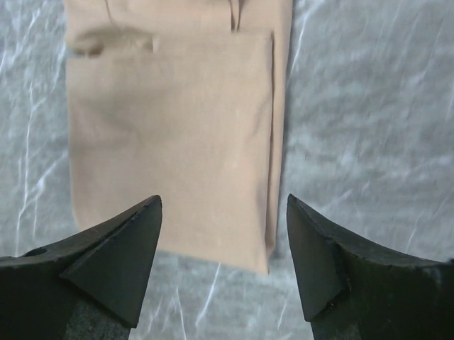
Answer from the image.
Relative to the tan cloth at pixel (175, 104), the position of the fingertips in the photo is lower.
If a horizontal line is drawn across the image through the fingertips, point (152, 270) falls below it.
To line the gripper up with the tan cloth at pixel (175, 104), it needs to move 53 millimeters left.
